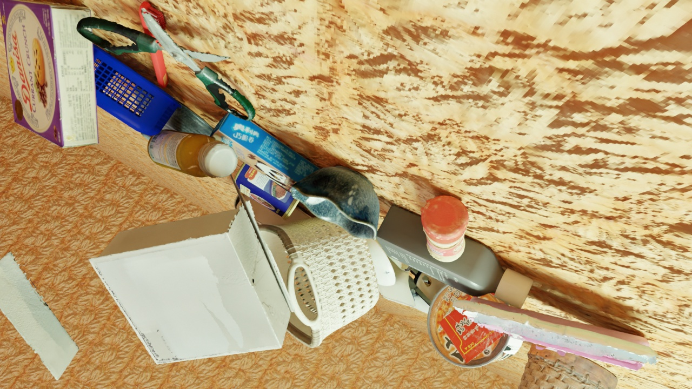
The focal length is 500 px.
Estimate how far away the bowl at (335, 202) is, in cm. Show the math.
Endpoints: (291, 185), (377, 229)
True size ≈ 10.8 cm
Size in pixels = √((377 − 291)² + (229 − 185)²) = 97 px
Distance = focal length × true size ÷ size in pixels = 500 × 10.8 ÷ 97 = 55.7 cm
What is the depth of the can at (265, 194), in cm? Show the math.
Endpoints: (233, 172), (294, 210)
True size ≈ 10.5 cm
Size in pixels = √((294 − 233)² + (210 − 172)²) = 72 px
Distance = focal length × true size ÷ size in pixels = 500 × 10.5 ÷ 72 = 72.9 cm
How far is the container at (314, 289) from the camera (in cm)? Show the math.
Endpoints: (284, 224), (318, 346)
True size ≈ 19.9 cm
Size in pixels = √((318 − 284)² + (346 − 224)²) = 127 px
Distance = focal length × true size ÷ size in pixels = 500 × 19.9 ÷ 127 = 78.3 cm
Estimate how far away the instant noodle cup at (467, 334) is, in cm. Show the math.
Endpoints: (440, 290), (510, 356)
True size ≈ 14.4 cm
Size in pixels = √((510 − 440)² + (356 − 290)²) = 96 px
Distance = focal length × true size ÷ size in pixels = 500 × 14.4 ÷ 96 = 75.0 cm
